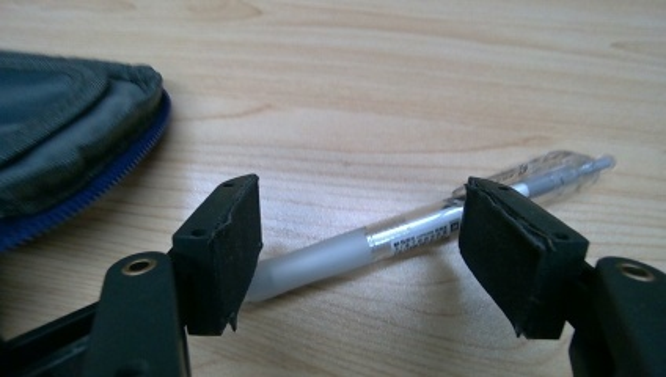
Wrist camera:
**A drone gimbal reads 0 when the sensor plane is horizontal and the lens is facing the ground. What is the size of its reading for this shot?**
29°

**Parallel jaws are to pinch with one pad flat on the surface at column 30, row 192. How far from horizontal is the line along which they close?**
25°

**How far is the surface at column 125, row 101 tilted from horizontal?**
22°

